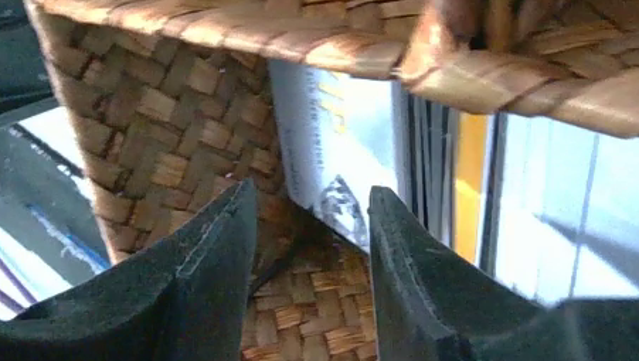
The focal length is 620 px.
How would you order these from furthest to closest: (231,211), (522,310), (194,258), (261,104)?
(261,104) > (231,211) > (194,258) > (522,310)

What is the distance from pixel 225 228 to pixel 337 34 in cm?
4.6

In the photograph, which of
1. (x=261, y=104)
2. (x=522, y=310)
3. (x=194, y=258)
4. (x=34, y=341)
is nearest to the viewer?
(x=34, y=341)

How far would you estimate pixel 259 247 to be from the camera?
0.187 meters

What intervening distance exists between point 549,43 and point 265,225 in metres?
0.129

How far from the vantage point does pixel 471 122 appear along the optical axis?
14.5 cm

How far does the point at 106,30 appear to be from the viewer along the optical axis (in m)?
0.137

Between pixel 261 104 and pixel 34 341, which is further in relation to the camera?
pixel 261 104

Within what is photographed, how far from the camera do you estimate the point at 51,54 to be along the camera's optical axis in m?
0.130

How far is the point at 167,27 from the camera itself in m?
0.098

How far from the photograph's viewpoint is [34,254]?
18.38 inches

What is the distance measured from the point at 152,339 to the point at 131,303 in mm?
11

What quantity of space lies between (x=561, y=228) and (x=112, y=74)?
11.1cm

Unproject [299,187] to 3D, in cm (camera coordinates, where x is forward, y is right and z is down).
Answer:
(18.7, -0.6, 0.2)

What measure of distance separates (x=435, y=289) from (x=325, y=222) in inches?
4.41

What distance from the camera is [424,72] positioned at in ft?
0.223

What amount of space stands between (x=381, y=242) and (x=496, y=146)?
0.051 metres

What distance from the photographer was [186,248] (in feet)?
0.336

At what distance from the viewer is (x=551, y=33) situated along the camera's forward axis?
77 mm

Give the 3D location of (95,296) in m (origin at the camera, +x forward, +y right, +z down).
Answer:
(0.083, -0.029, 0.015)

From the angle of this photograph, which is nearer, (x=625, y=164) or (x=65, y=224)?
(x=625, y=164)

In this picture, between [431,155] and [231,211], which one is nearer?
[231,211]

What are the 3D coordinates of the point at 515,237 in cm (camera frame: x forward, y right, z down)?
(15.2, 4.8, 1.4)
